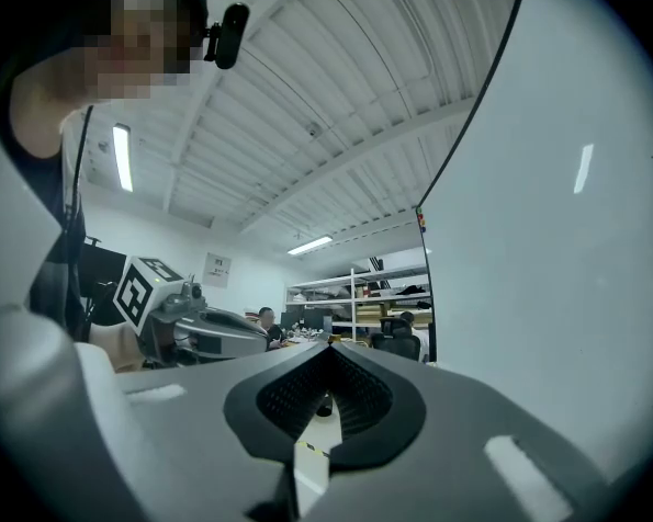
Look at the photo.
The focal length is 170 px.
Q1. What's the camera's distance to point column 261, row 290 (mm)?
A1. 3339

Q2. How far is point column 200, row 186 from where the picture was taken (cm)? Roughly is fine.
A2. 205

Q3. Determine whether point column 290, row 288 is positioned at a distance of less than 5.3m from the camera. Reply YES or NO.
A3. YES

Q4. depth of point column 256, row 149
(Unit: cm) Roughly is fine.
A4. 159

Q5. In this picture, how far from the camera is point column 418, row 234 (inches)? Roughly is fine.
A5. 112

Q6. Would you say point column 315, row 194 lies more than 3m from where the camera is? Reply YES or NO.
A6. NO

